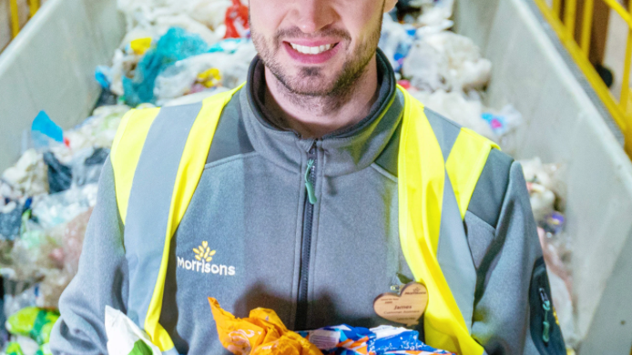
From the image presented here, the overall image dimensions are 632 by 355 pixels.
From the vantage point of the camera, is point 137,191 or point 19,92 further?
point 19,92

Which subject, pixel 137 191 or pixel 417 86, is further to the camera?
pixel 417 86

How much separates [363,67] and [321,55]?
0.26 ft

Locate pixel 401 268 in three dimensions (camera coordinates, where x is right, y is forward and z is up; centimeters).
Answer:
(14, 171, -15)

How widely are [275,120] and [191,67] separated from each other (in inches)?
129

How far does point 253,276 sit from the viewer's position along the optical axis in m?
1.73

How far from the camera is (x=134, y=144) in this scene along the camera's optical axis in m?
1.79

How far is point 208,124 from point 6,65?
8.82 ft

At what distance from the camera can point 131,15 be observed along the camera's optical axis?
5.95m

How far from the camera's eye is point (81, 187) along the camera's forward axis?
3.82 metres

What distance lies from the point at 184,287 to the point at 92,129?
273 cm

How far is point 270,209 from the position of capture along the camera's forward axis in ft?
5.62

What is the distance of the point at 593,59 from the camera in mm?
6698

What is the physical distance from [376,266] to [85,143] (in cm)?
276

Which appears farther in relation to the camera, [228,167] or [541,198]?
[541,198]

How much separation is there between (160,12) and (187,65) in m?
1.09

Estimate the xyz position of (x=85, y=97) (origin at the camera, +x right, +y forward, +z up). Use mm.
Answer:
(-1163, 5199, 403)

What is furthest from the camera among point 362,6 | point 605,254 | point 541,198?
point 541,198

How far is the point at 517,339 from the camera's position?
5.73 feet

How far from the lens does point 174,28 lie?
18.0 feet

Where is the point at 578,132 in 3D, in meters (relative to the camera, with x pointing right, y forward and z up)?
(0.98, 3.82, 0.17)

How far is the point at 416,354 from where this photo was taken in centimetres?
164

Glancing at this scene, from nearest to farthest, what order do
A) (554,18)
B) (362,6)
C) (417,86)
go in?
(362,6) → (417,86) → (554,18)
